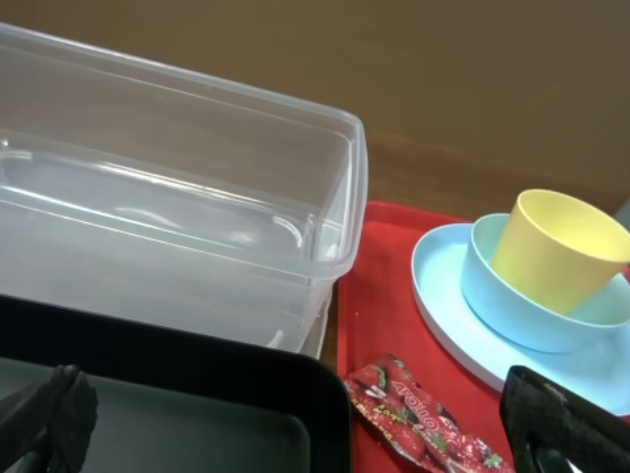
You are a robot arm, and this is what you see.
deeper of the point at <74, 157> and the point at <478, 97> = point at <478, 97>
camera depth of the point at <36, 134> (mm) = 364
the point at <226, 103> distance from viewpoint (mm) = 322
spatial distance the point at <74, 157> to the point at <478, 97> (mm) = 482
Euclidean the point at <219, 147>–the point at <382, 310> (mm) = 184
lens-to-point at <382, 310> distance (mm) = 318
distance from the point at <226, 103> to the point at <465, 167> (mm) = 350
